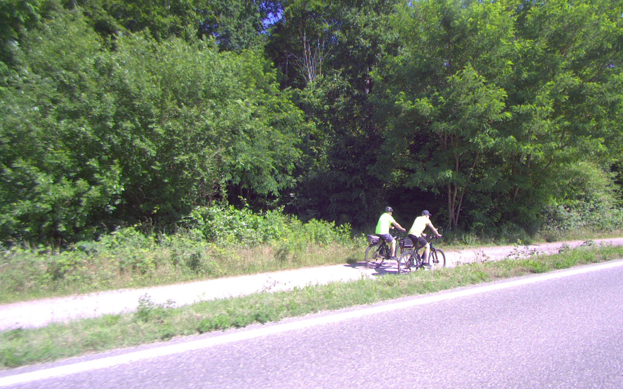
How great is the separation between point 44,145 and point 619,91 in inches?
781

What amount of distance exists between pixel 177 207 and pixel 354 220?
9.15m

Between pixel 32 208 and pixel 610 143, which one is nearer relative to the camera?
pixel 32 208

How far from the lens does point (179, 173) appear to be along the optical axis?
11187 millimetres

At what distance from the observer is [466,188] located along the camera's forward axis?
55.4 ft

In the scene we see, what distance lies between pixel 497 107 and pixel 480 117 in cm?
135

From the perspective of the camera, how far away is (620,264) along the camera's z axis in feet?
24.1

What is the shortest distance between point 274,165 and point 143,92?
364 inches

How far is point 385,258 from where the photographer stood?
10.7m

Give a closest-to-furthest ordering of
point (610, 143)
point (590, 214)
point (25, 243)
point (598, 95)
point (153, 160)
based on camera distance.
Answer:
point (25, 243), point (153, 160), point (610, 143), point (598, 95), point (590, 214)

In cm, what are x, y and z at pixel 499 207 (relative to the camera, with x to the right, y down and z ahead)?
(978, 63, 1836)

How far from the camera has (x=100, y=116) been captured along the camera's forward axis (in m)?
9.91

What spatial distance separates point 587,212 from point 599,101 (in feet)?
32.4

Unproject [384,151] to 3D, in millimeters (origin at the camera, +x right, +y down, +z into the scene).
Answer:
(3468, -1983, 16816)

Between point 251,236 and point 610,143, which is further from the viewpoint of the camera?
point 610,143

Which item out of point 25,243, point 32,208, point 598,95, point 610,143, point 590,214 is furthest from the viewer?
point 590,214

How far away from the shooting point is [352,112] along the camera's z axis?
20185 mm

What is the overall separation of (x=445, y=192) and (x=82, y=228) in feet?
53.0

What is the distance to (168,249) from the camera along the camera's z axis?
36.1ft

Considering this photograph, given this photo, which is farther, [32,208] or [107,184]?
[107,184]

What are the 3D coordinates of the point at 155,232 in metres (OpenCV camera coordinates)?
(-5.06, 1.17, 11.87)

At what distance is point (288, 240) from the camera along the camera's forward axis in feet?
41.0

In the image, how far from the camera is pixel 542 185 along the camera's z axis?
691 inches
